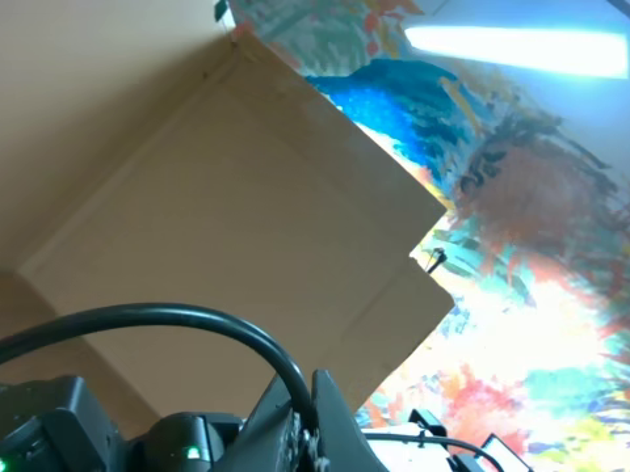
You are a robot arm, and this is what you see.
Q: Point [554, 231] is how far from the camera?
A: Approximately 2.42 m
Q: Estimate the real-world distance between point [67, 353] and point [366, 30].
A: Approximately 2.37 m
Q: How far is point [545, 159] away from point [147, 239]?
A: Approximately 2.29 m
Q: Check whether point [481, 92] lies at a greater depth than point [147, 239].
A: Yes
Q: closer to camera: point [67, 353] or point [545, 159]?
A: Point [67, 353]
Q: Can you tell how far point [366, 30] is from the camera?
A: Approximately 2.53 m
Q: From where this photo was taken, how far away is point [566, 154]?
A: Approximately 2.42 m
